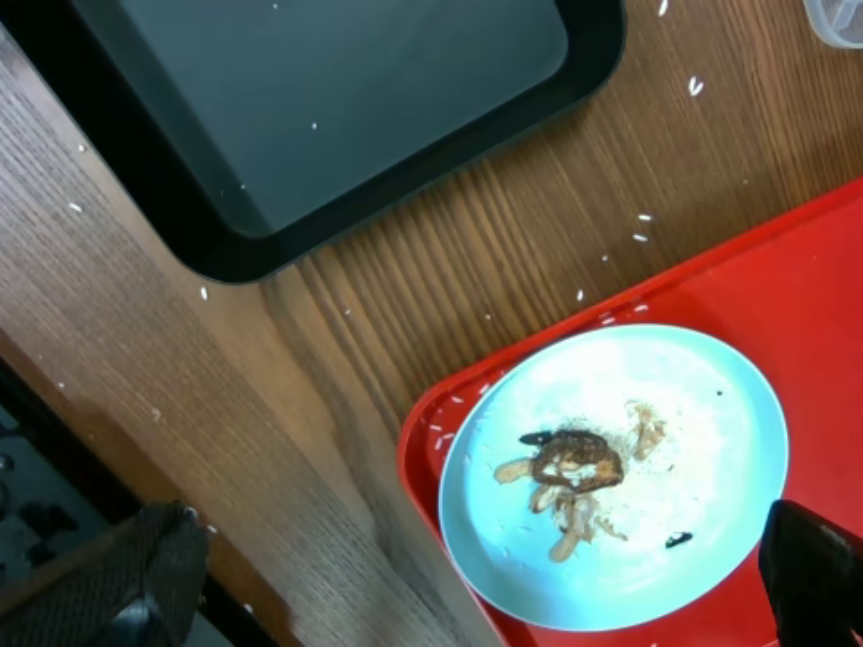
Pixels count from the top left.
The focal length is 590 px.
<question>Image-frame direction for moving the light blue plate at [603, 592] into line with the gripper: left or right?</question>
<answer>left</answer>
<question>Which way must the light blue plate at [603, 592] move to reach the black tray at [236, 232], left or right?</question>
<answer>left</answer>
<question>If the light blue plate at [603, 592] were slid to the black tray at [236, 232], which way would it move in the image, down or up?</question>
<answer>up</answer>
